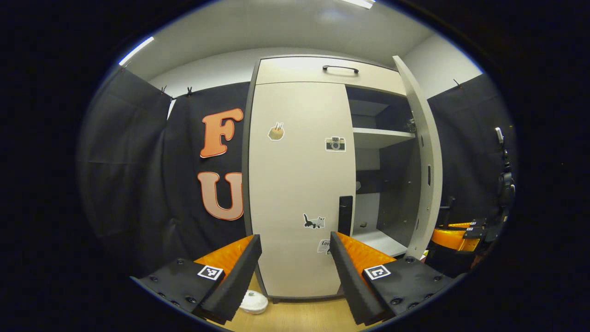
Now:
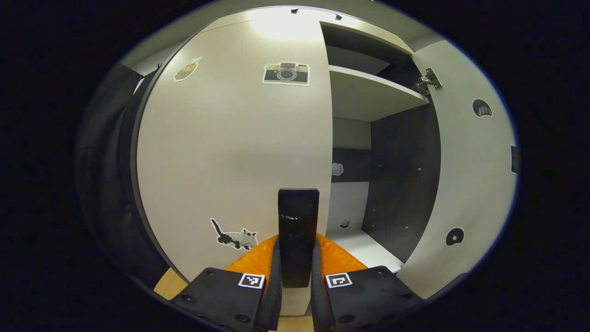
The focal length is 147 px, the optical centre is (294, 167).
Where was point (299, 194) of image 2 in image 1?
[345, 198]
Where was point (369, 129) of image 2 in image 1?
[378, 154]
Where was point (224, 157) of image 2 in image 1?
[312, 185]
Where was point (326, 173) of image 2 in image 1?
[353, 189]
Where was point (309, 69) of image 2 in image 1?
[345, 141]
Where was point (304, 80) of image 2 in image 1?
[343, 148]
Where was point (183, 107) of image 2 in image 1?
[283, 159]
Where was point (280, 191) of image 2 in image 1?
[339, 197]
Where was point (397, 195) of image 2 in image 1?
[398, 200]
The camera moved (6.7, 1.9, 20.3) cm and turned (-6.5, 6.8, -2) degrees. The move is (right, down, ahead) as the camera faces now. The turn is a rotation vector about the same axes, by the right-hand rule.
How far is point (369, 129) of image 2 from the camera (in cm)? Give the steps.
Match in image 1: (378, 154)
Lens distortion: too large to triangulate
Estimated depth ≈ 43.8 cm
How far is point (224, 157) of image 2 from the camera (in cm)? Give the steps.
Match in image 1: (312, 185)
Lens distortion: small
Corrected for the turn = (312, 185) rotated by (6.5, -6.8, 2) degrees = (294, 168)
Shift in x = 294 − 224 = 70 px
Pixels from centre = 294 − 294 = 0 px
Depth = (focal length × move right − pixels from centre × move ahead) ÷ shift = (147 × 6.7 − 0 × 20.3) ÷ 70 = (984.9 − 0) ÷ 70 = 984.9 ÷ 70 = 14.1 cm
